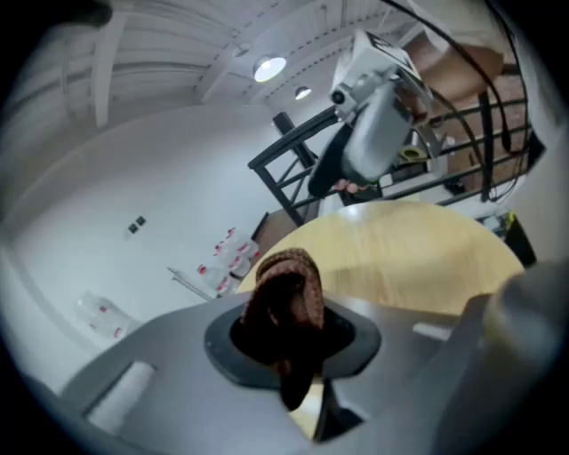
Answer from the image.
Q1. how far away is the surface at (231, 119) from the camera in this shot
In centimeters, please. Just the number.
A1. 222.4

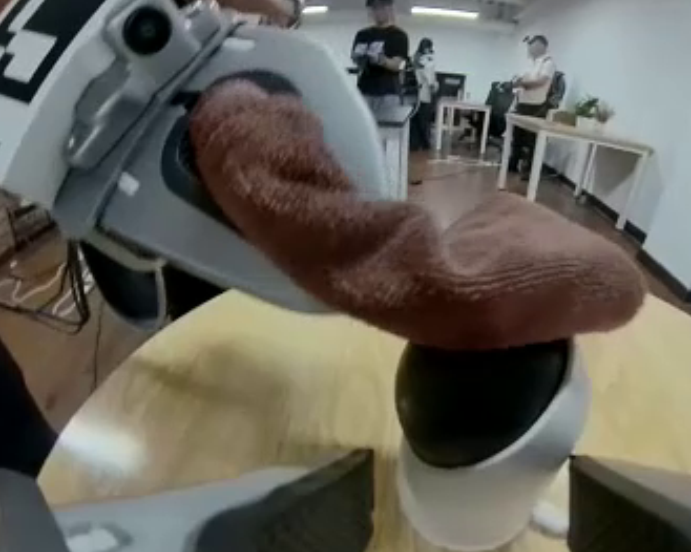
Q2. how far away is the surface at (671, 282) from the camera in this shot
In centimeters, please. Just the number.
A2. 113.4

